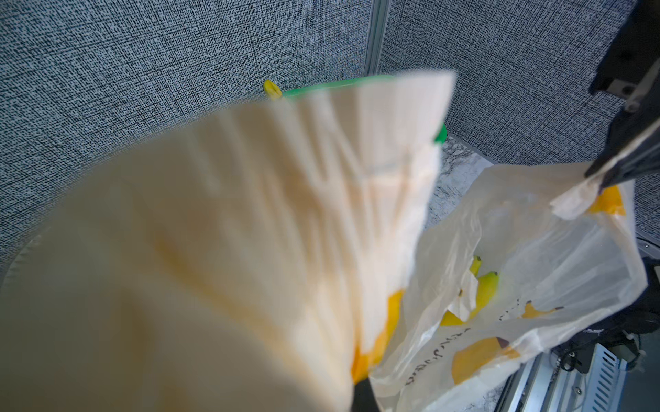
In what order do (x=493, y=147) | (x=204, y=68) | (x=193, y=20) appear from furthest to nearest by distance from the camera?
(x=493, y=147)
(x=204, y=68)
(x=193, y=20)

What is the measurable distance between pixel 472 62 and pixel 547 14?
0.489ft

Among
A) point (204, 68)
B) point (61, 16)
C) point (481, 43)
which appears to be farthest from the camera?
point (481, 43)

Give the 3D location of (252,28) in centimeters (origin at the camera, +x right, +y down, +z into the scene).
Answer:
(-17.6, -35.4, 47.8)

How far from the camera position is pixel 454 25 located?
1.903 feet

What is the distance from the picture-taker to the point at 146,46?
0.392 meters

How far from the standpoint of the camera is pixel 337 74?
72.1 centimetres

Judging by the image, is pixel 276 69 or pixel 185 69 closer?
pixel 185 69

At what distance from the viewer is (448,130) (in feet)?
2.403

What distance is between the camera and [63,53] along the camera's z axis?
1.105ft

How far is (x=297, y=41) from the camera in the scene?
564 mm

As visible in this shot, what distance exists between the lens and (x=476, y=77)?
23.84 inches

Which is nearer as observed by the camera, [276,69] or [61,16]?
[61,16]

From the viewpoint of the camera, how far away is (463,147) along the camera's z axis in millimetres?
641

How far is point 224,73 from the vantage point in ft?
1.611

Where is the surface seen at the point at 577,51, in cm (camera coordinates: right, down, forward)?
(48.4, -30.2, 46.5)

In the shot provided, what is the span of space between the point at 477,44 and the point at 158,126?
0.757 metres

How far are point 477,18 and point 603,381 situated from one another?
0.717m

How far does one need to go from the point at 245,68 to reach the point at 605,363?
87.0 centimetres

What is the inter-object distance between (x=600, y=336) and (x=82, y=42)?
3.096 ft

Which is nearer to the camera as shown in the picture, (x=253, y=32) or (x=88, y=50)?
(x=88, y=50)

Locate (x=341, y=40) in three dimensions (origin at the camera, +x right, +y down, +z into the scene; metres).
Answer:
(0.012, -0.451, 0.653)

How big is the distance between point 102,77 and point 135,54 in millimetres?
62
